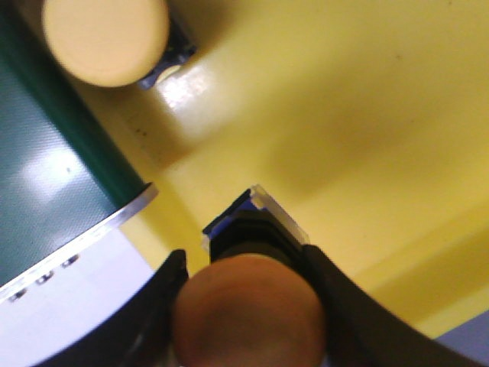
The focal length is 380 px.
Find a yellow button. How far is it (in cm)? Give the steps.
Location: (109, 42)
Opposite edges: (47, 43), (166, 43)
Size in the image = 166 - 47 = 119 px
True size ≈ 3.7 cm
Depth = focal length * true size / size in the image = 380 * 3.7 / 119 = 11.8 cm
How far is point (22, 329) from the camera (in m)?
0.24
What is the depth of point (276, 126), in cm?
20.3
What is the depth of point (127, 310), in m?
0.08
